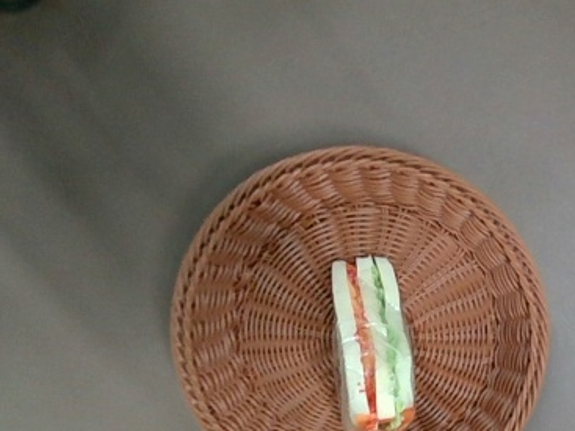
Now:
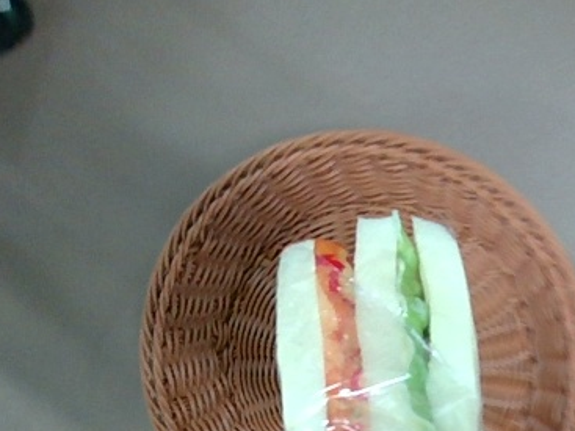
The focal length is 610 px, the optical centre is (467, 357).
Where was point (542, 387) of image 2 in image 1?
[493, 388]
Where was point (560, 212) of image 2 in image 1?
[543, 260]
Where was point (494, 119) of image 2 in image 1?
[515, 175]
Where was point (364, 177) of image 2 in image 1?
[406, 191]
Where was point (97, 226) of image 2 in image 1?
[151, 150]
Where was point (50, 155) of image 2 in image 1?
[125, 75]
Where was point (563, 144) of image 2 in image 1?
[561, 211]
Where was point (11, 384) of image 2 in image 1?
[20, 262]
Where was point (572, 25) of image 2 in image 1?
out of view
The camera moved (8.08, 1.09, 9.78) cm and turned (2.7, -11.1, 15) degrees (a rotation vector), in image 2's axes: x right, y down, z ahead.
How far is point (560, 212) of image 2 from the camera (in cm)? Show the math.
Match in image 1: (543, 260)
Lens distortion: small
Without the rotation = (543, 260) rotated by (-2.7, 11.1, -15) degrees = (640, 253)
Parallax in x = 640 - 560 = 80 px
Pixels from centre = 640 - 467 = 173 px
Depth = (focal length * move right - pixels from centre * move ahead) / parallax = (610 * 8.08 - 173 * 9.78) / 80 = (4928.8 - 1691.94) / 80 = 3236.86 / 80 = 40.5 cm
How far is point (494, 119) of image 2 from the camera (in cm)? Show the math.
Match in image 1: (515, 175)
Lens distortion: small
Without the rotation = (515, 175) rotated by (-2.7, 11.1, -15) degrees = (588, 179)
Parallax in x = 588 - 494 = 94 px
Pixels from centre = 588 - 467 = 121 px
Depth = (focal length * move right - pixels from centre * move ahead) / parallax = (610 * 8.08 - 121 * 9.78) / 94 = (4928.8 - 1183.38) / 94 = 3745.42 / 94 = 39.8 cm
